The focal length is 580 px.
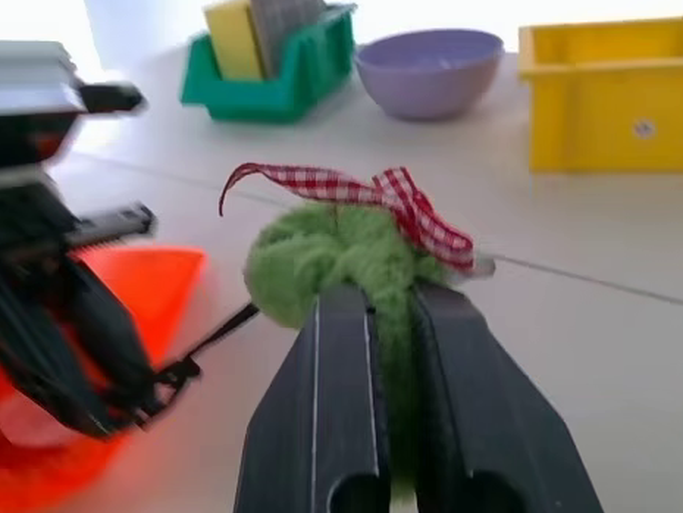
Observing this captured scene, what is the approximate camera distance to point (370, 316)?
0.079 meters

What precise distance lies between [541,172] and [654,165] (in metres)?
0.074

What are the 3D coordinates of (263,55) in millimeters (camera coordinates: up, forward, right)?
(192, 552, -74)

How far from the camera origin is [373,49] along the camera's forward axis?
56.7 cm

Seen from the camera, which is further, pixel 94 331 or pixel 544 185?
pixel 544 185

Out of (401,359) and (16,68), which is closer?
(401,359)

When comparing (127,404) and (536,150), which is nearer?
(127,404)

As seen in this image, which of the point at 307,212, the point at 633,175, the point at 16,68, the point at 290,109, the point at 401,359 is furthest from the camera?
the point at 290,109

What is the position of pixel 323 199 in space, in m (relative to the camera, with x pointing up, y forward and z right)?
(0.012, 0.117, -0.004)

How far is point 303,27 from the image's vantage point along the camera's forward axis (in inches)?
23.02

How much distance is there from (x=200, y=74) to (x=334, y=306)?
1.774ft

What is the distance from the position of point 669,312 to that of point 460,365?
24.7cm

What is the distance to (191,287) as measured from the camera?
323 millimetres

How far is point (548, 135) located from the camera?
0.400 m

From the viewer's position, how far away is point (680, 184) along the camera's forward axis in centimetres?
36.6

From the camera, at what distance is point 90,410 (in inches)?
6.91

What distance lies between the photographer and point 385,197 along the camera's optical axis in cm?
10.7

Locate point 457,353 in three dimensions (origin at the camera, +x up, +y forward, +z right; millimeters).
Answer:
(-12, 71, 14)

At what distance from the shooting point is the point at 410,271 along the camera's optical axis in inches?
3.82

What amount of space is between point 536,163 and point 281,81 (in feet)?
0.799

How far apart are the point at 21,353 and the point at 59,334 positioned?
1.3cm

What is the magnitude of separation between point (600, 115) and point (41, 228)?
1.130 ft

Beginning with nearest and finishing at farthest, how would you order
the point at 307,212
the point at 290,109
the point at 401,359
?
the point at 401,359, the point at 307,212, the point at 290,109
